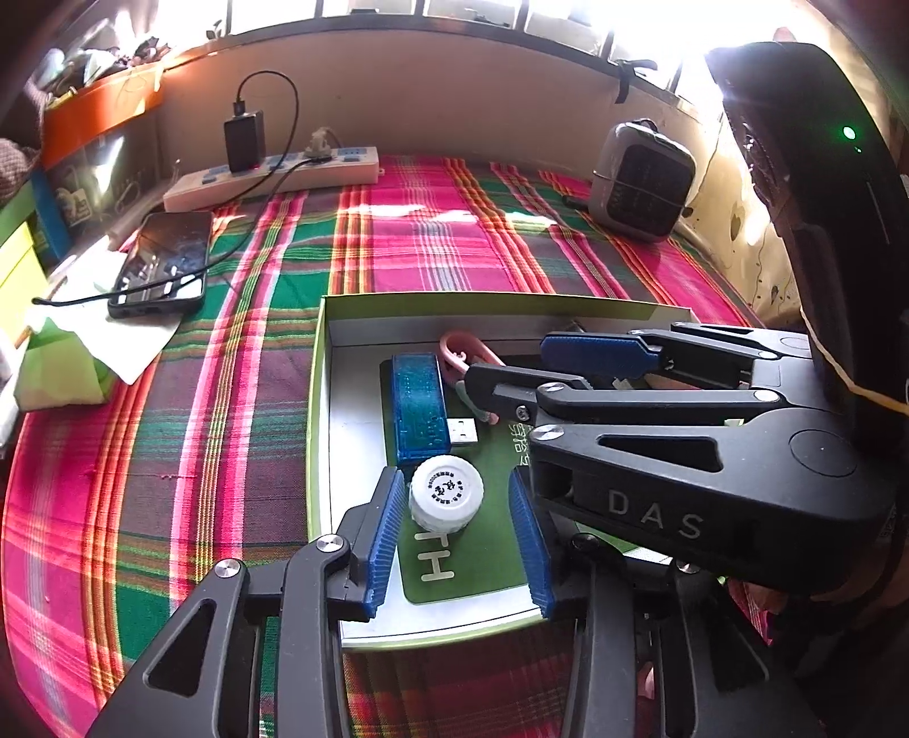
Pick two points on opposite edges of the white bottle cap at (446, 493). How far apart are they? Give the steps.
Real size ~ 3.0 cm
Endpoints: (446, 455), (446, 533)
Size in pixels = 533 - 455 = 78 px
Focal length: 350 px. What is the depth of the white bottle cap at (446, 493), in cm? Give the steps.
Distance = focal length * real size / size in pixels = 350 * 3.0 / 78 = 13.5 cm
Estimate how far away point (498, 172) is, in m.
0.408
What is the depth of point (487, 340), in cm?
19.3
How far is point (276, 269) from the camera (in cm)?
21.3
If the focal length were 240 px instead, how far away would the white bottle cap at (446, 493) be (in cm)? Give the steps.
Distance = focal length * real size / size in pixels = 240 * 3.0 / 78 = 9.2 cm
